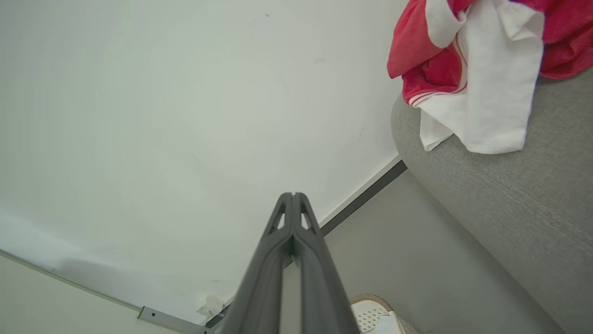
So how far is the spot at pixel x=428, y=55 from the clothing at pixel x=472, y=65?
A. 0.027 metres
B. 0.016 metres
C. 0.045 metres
C
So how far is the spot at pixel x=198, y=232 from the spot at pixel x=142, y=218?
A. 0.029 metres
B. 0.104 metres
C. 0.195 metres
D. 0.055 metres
C
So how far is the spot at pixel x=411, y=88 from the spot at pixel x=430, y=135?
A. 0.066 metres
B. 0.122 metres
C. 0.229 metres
A
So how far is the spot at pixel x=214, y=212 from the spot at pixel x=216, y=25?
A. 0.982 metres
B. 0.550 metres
B
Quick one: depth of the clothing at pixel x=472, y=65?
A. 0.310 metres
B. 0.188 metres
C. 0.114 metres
B
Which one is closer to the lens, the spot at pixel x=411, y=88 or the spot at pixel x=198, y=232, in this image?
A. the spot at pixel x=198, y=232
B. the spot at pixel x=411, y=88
B
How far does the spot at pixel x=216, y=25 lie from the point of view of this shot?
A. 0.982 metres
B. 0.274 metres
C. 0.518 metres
C
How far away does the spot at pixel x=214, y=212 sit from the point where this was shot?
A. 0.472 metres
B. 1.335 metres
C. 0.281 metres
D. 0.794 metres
D
